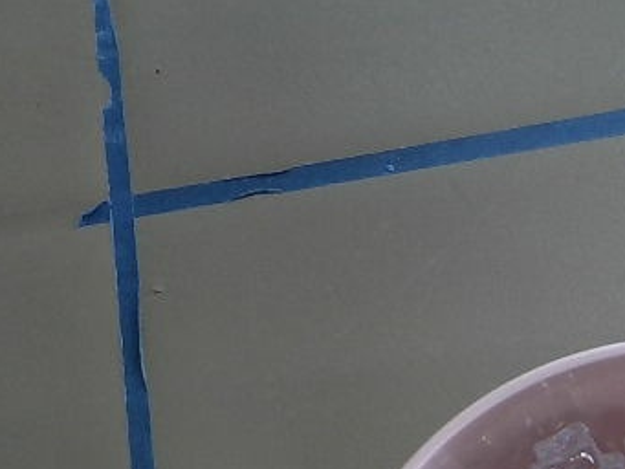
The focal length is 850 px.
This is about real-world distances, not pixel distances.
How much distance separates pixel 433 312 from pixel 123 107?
16.0 centimetres

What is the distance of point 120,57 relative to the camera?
37.7 centimetres

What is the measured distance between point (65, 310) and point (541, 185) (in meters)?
0.202

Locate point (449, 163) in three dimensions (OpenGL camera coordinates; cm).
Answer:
(5.6, 2.8, -34.5)

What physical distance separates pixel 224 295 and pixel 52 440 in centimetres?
9.2

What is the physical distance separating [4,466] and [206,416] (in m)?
0.087

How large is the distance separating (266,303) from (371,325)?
43mm

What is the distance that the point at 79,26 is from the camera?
384 mm

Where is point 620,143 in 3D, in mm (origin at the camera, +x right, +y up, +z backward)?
(121, 36, -337)

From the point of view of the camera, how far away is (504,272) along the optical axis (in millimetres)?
332

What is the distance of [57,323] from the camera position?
35.4cm

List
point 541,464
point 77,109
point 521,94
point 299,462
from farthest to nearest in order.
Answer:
1. point 77,109
2. point 521,94
3. point 299,462
4. point 541,464

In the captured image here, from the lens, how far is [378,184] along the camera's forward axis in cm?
34.8

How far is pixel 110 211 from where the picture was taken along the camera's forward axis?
36.1 cm

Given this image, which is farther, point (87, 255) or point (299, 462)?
point (87, 255)

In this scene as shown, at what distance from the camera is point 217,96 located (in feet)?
1.202

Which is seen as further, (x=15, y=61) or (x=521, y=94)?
(x=15, y=61)

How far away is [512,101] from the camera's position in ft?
1.140

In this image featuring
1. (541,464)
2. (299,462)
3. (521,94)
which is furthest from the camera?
(521,94)

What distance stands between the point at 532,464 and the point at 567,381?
57 millimetres

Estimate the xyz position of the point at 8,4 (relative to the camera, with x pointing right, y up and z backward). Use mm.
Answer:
(-137, 103, -392)

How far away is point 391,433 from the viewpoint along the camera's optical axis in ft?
1.062

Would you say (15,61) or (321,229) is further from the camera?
(15,61)
